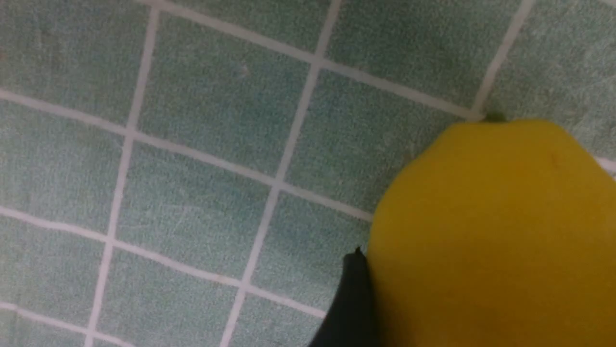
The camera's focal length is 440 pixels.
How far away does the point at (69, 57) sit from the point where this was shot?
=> 13.9 centimetres.
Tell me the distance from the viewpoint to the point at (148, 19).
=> 13.4 centimetres.
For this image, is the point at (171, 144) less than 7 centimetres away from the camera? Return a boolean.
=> False
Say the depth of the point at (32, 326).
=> 17.1 centimetres.
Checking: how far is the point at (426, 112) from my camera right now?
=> 13.5 centimetres.
